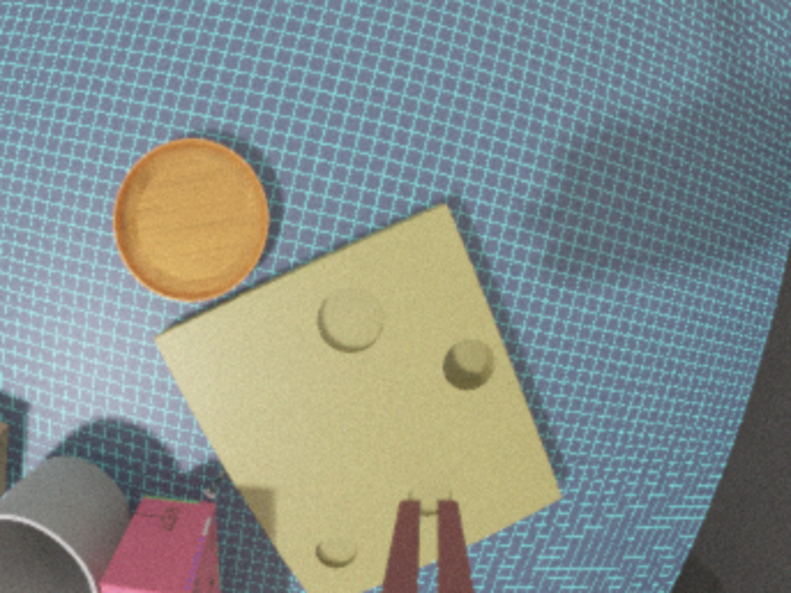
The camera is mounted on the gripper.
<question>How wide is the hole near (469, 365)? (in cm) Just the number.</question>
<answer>3</answer>
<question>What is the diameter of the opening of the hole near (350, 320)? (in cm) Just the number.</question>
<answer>3</answer>
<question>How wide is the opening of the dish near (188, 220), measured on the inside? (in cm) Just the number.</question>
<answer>8</answer>
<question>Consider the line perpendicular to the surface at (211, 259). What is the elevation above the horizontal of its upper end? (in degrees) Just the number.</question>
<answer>90</answer>
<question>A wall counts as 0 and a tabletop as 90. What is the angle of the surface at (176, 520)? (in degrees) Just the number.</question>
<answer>0</answer>
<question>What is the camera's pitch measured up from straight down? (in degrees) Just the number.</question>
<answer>12</answer>
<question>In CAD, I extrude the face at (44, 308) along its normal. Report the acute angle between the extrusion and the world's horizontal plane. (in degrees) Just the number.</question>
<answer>90</answer>
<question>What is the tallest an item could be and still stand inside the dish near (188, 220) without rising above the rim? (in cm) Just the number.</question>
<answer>1</answer>
